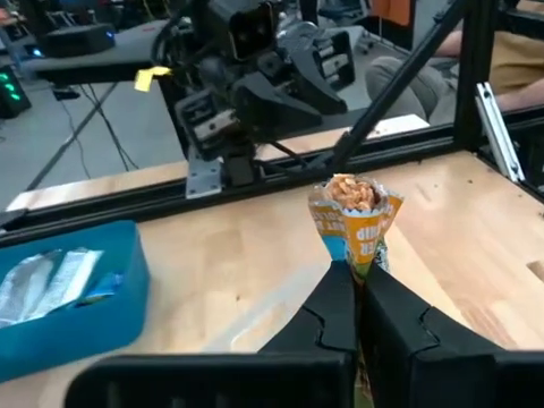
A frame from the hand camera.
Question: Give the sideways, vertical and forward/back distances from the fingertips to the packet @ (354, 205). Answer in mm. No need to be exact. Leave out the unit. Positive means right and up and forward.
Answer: (0, 23, -5)

